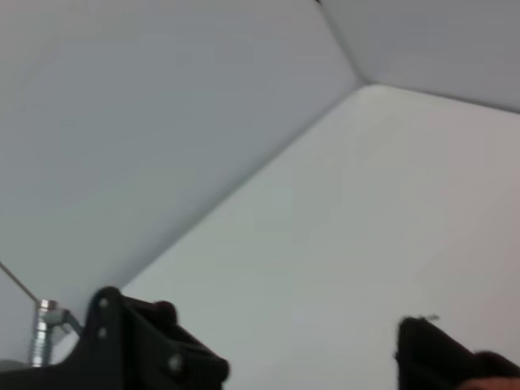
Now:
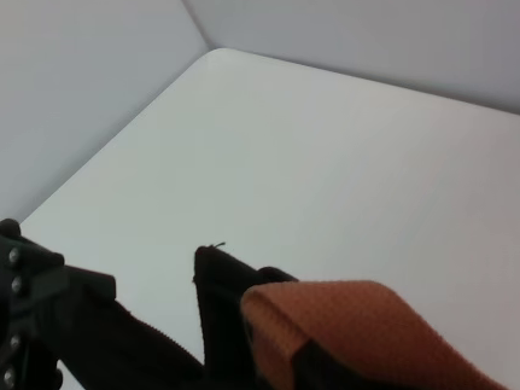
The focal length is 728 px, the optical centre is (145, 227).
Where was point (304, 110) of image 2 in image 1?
[473, 153]
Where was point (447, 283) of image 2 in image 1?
out of view
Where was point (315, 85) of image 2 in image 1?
[486, 126]
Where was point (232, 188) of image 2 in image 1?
[386, 237]
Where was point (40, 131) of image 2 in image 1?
[179, 168]
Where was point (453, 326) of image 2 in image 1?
out of view
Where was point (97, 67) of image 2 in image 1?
[240, 103]
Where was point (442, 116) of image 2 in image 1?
out of view
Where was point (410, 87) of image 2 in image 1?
out of view
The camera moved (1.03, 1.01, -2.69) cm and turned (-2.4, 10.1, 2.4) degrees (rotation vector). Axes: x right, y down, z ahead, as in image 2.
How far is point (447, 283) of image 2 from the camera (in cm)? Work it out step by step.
In image 1: out of view, so can't triangulate
Depth by eye ≈ 43.9 cm
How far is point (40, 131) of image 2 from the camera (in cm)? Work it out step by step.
In image 1: (179, 168)
Lens distortion: small
Corrected for the turn = (179, 168) rotated by (2.4, -10.1, -2.4) degrees = (47, 138)
Shift in x = 47 − 40 = 7 px, too small to triangulate
Depth by eye ≈ 75.0 cm
